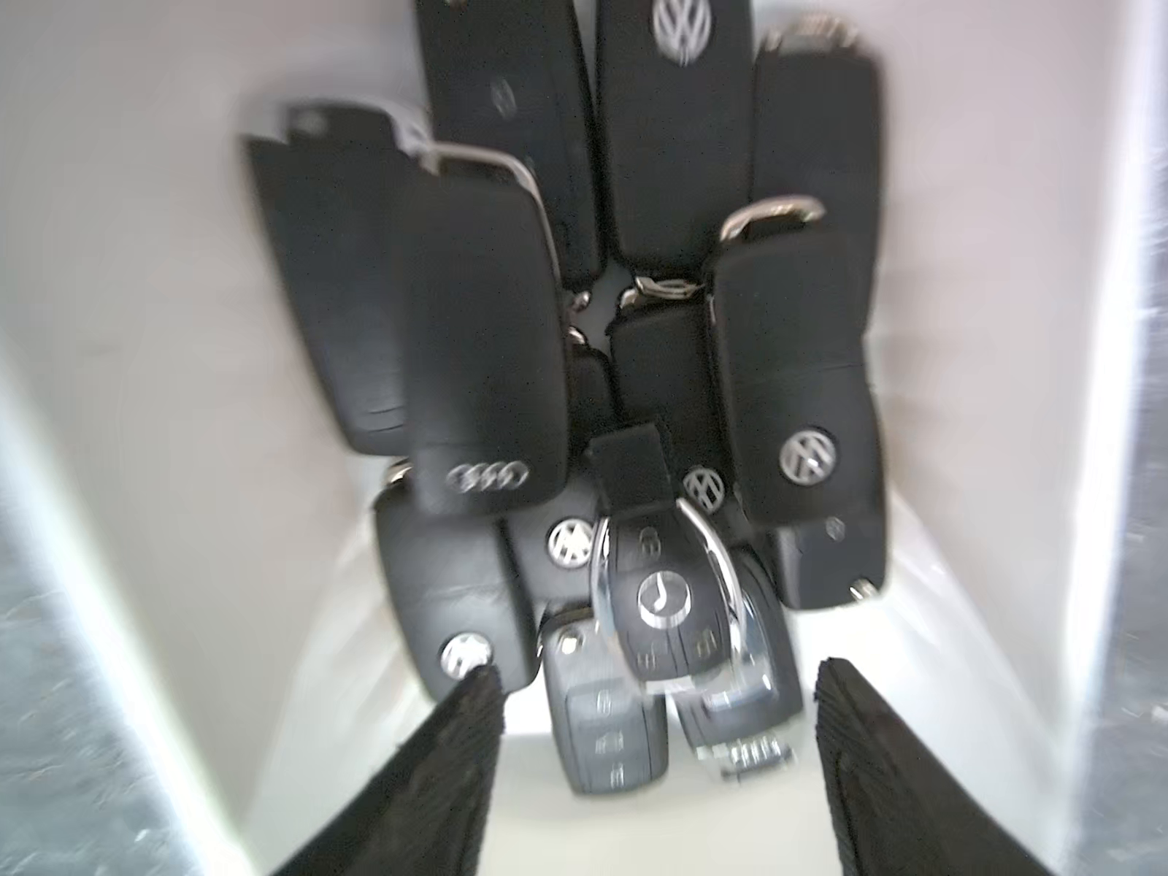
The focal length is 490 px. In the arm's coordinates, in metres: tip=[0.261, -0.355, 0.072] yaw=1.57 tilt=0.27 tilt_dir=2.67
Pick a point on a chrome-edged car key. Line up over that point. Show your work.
Chrome-edged car key: pixel (663, 600)
Going straight down, the gripper lands at: (643, 601)
Gap right in the picture ~ 0.005 m
Gap up in the picture ~ 0.000 m
Picture right, in the arm's axes = (cos(yaw), sin(yaw)) = (cos(1.57), sin(1.57)) = (0.001, 1.000)
Picture up, in the arm's axes = (-sin(yaw), cos(yaw)) = (-1.000, 0.001)
Move = gap right * picture right + gap up * picture up = 0.005 * (0.001, 1.000) + 0.000 * (-1.000, 0.001) = (0.000, 0.005) m
Goal = tip + move = (0.261, -0.355) + (0.000, 0.005) = (0.261, -0.350) m
Length of the move = sqrt(0.000**2 + 0.005**2) = 0.005 m
Lined up before moving (within 0.02 m)? 0.005 < 0.02, so yes
